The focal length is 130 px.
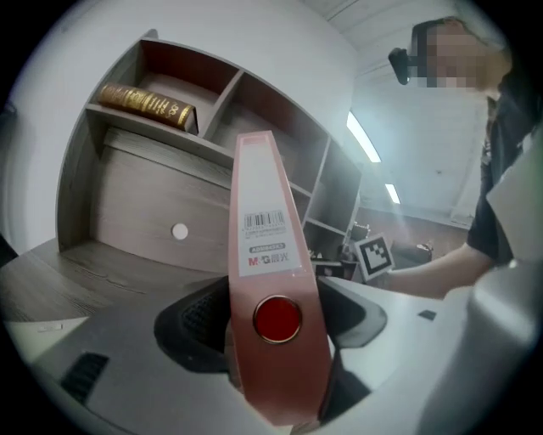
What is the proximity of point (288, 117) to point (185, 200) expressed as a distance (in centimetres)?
38.9

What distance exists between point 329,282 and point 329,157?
502 mm

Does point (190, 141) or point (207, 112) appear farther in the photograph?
point (207, 112)

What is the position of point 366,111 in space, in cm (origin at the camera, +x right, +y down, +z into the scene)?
(143.0, -162.2, 136.2)

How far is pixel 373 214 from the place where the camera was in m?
4.238

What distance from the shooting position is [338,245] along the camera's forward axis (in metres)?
0.490

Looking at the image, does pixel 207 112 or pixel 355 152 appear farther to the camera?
pixel 355 152

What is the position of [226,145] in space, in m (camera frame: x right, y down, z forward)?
(-0.139, -0.214, 0.341)

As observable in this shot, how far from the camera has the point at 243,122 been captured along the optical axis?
1.132ft

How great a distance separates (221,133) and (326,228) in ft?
1.459

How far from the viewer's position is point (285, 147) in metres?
0.431

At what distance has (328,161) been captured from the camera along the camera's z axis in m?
0.489

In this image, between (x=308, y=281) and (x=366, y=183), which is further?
(x=366, y=183)

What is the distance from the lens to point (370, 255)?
0.576ft

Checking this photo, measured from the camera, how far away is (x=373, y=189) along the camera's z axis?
11.720 feet

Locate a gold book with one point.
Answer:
(145,104)

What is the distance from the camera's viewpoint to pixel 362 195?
434.2 centimetres

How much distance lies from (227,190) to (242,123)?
22.0cm
